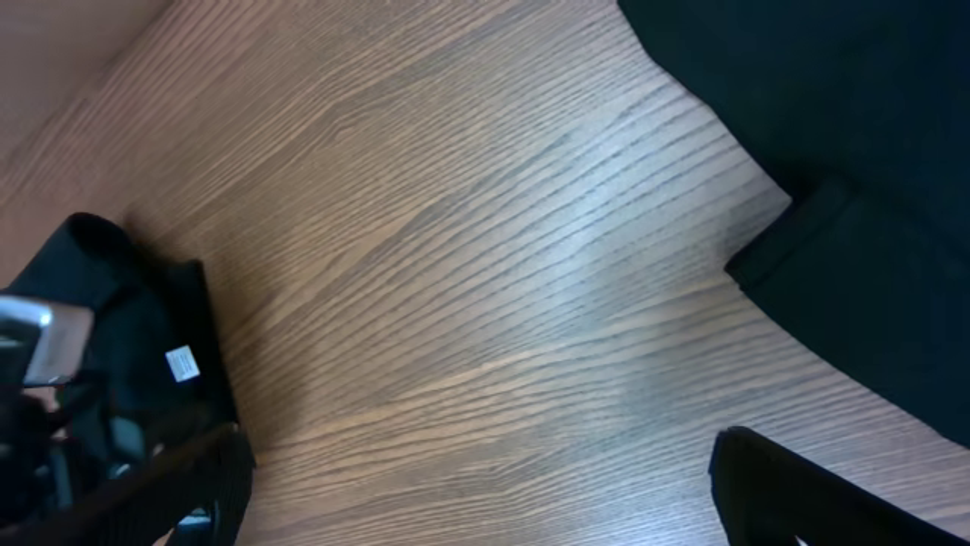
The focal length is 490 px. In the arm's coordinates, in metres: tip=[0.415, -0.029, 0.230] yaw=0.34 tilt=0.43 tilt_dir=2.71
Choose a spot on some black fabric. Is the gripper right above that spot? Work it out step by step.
Black fabric: pixel (829, 78)
Spot straight below the gripper: (598, 279)
Offset right in the image ≈ 0.115 m
Offset up in the image ≈ 0.115 m
Image right, in the arm's axes = (cos(yaw), sin(yaw)) = (cos(0.34), sin(0.34)) = (0.943, 0.333)
Image up, in the arm's axes = (-sin(yaw), cos(yaw)) = (-0.333, 0.943)
Move = offset right × image right + offset up × image up = 0.115 × (0.943, 0.333) + 0.115 × (-0.333, 0.943) = (0.070, 0.147) m
Target = tip + move = (0.415, -0.029) + (0.070, 0.147) = (0.485, 0.118) m
Length of the move = √(0.070² + 0.147²) = 0.163 m
Lined up (within 0.02 m)? 0.163 ≥ 0.02, so no
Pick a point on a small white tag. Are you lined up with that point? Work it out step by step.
Small white tag: pixel (179, 357)
Spot straight below the gripper: (598, 279)
Offset right in the image ≈ -0.329 m
Offset up in the image ≈ -0.078 m
Image right, in the arm's axes = (cos(yaw), sin(yaw)) = (cos(0.34), sin(0.34)) = (0.943, 0.333)
Image up, in the arm's axes = (-sin(yaw), cos(yaw)) = (-0.333, 0.943)
Move = offset right × image right + offset up × image up = -0.329 × (0.943, 0.333) + (-0.078) × (-0.333, 0.943) = (-0.284, -0.183) m
Target = tip + move = (0.415, -0.029) + (-0.284, -0.183) = (0.131, -0.212) m
Length of the move = √((-0.284)² + (-0.183)²) = 0.338 m
Lined up (within 0.02 m)? 0.338 ≥ 0.02, so no
